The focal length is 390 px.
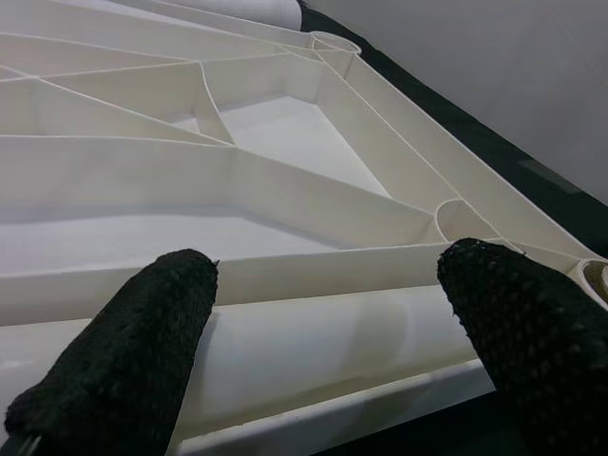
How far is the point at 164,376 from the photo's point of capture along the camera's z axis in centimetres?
7.0

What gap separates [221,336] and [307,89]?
0.965ft

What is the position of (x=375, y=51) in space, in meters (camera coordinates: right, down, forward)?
(0.096, -0.257, 0.567)

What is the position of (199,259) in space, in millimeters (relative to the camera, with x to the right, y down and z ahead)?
(-26, 7, 92)

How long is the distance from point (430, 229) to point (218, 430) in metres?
0.144

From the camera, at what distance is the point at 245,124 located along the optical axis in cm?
27.0

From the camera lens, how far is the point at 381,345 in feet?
0.414

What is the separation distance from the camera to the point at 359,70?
344 mm

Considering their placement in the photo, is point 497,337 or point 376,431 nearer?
point 497,337

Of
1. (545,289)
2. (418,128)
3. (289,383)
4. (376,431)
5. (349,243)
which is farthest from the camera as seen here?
(418,128)

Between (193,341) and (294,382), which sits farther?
(294,382)

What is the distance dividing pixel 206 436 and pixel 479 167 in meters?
0.223

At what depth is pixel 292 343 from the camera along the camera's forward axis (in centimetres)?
11.2

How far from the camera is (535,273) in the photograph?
75 mm

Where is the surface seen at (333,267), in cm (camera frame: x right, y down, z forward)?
(0.9, 1.5, 14.8)

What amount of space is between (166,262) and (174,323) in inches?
0.62

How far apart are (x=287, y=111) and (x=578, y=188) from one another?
32.4 centimetres

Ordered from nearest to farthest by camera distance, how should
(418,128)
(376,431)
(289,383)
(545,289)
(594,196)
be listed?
(545,289) < (289,383) < (376,431) < (418,128) < (594,196)

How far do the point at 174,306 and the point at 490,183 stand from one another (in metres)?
0.218

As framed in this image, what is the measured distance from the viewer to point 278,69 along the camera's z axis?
325 mm

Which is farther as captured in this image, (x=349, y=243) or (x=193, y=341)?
(x=349, y=243)

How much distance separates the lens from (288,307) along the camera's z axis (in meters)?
0.121

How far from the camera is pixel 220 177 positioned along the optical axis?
18.9 centimetres
